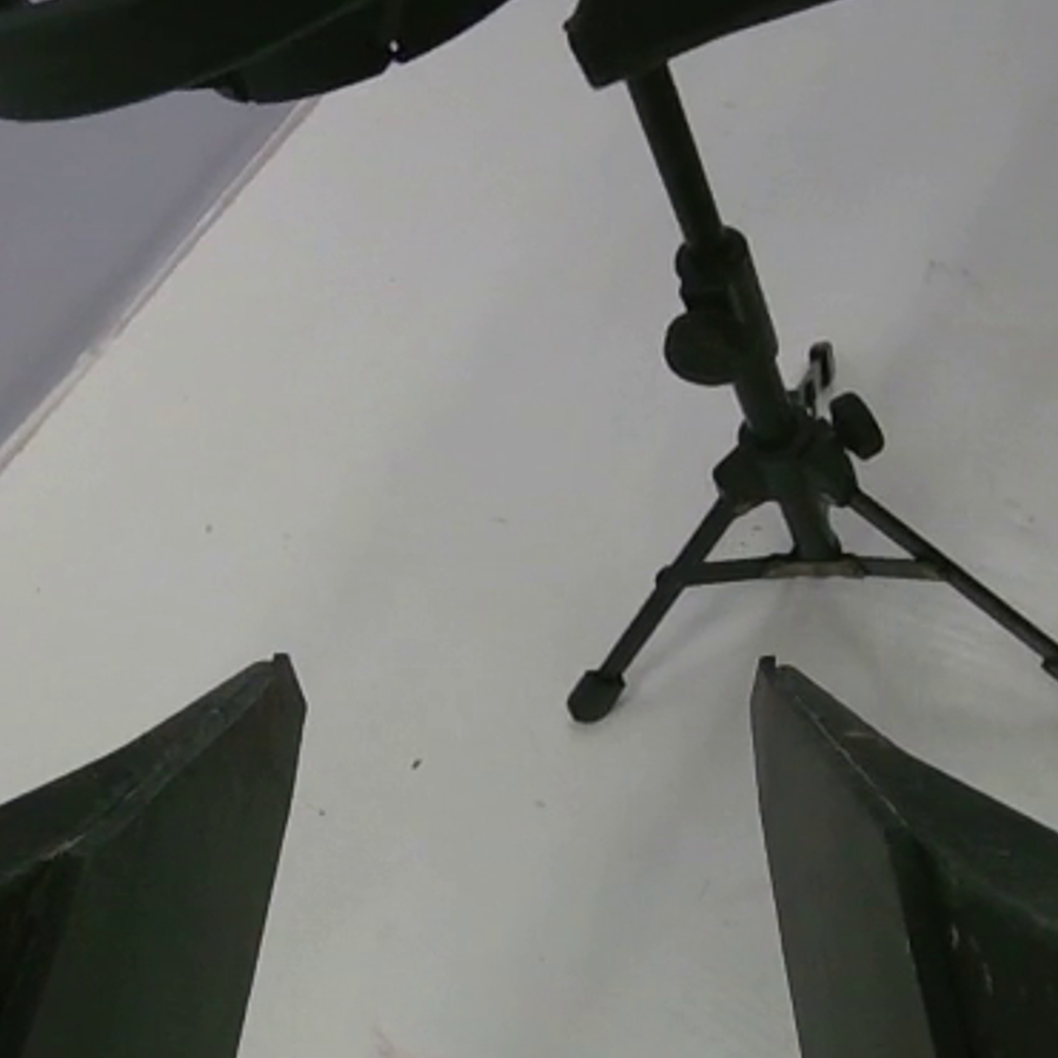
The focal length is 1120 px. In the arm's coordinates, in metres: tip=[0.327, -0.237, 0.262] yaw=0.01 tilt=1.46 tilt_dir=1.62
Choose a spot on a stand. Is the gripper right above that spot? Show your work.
Stand: at (788, 463)
Where the gripper would land: (782, 1024)
Gap right in the picture ≈ 0.029 m
Gap up in the picture ≈ 0.141 m
Picture right, in the arm's axes = (cos(yaw), sin(yaw)) = (cos(0.01), sin(0.01)) = (1.000, 0.010)
Picture up, in the arm's axes = (-sin(yaw), cos(yaw)) = (-0.010, 1.000)
Move = gap right × picture right + gap up × picture up = 0.029 × (1.000, 0.010) + 0.141 × (-0.010, 1.000) = (0.028, 0.141) m
Target = tip + move = (0.327, -0.237) + (0.028, 0.141) = (0.355, -0.096) m
Distance to move = √(0.028² + 0.141²) = 0.144 m
Lined up (within 0.02 m)? 0.144 ≥ 0.02, so no
